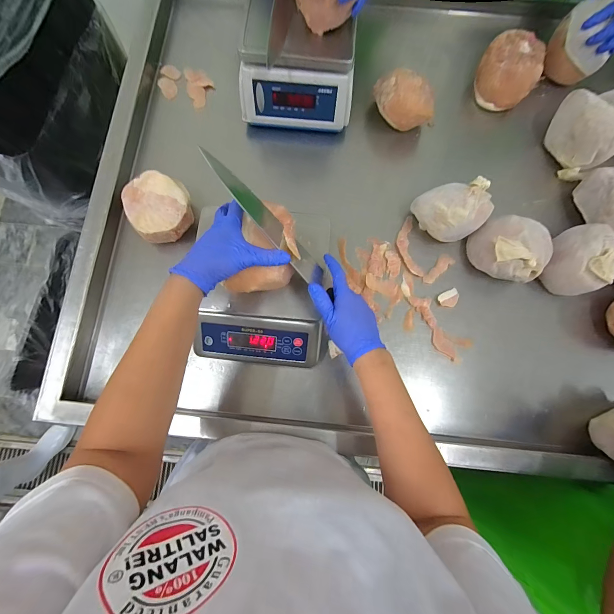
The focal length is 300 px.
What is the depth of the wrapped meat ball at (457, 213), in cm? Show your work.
Opposite edges: (409, 210), (490, 183)
Real size ≈ 16.8 cm
Apparent size = √((490 − 409)² + (210 − 183)²) = 85 px
Distance from the camera = focal length × real size ÷ apparent size = 300 × 16.8 ÷ 85 = 59.3 cm
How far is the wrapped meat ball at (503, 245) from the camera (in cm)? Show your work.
Opposite edges: (465, 249), (553, 249)
Real size ≈ 17.2 cm
Apparent size = 553 − 465 = 88 px
Distance from the camera = focal length × real size ÷ apparent size = 300 × 17.2 ÷ 88 = 58.6 cm
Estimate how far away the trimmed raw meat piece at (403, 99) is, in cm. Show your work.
Opposite edges: (403, 68), (403, 131)
Real size ≈ 13.5 cm
Apparent size = 131 − 68 = 63 px
Distance from the camera = focal length × real size ÷ apparent size = 300 × 13.5 ÷ 63 = 64.3 cm
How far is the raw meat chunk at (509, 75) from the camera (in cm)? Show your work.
Opposite edges: (508, 29), (508, 110)
Real size ≈ 18.1 cm
Apparent size = 110 − 29 = 81 px
Distance from the camera = focal length × real size ÷ apparent size = 300 × 18.1 ÷ 81 = 67.0 cm
